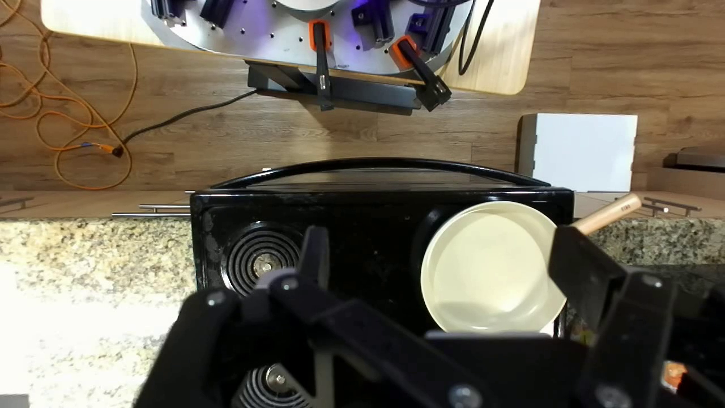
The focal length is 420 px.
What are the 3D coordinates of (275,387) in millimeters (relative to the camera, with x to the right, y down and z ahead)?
(-186, 380, 867)

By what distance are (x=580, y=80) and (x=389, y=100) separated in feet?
2.708

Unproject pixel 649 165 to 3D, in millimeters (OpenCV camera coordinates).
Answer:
(1174, -165, 1717)

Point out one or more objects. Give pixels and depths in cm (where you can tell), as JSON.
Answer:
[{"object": "black stove", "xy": [373, 243], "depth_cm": 86.5}, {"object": "coil burner", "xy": [250, 255], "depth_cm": 85.6}, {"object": "wooden handle", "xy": [610, 214]}, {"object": "cream pan", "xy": [487, 266], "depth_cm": 86.9}]

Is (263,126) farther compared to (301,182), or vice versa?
(263,126)

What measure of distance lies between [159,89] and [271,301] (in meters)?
1.790

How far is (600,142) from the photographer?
61.39 inches

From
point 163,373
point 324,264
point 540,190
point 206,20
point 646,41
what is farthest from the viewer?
point 646,41

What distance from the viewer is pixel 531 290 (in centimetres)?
87.7

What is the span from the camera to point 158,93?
164.8 centimetres

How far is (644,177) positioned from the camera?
1724mm

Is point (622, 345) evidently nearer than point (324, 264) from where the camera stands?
Yes

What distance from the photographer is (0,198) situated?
4.191ft

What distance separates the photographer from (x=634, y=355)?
0.082 m

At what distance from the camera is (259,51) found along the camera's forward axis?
58.2 centimetres

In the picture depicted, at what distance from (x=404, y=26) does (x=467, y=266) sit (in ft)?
1.642

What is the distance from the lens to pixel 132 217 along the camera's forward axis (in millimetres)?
891

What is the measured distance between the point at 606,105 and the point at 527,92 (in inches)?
12.88
